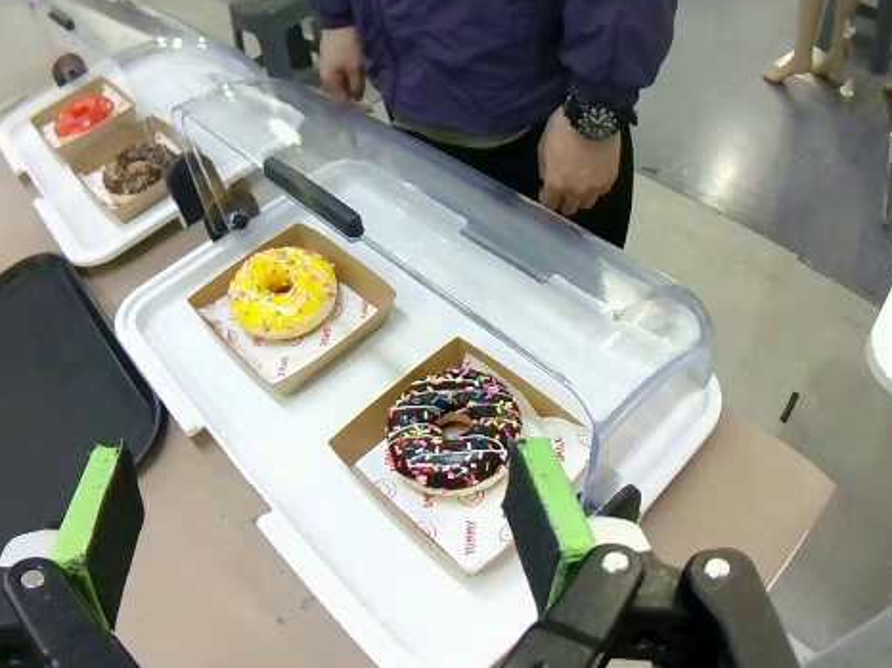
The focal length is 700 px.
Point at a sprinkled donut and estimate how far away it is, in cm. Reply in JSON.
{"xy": [431, 458], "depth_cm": 44.6}
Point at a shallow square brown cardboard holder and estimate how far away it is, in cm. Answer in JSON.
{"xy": [351, 270], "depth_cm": 60.9}
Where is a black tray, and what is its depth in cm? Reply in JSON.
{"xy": [2, 395], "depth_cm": 60.5}
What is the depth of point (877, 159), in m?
1.723
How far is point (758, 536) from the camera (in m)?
0.386
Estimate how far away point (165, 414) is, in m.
0.555
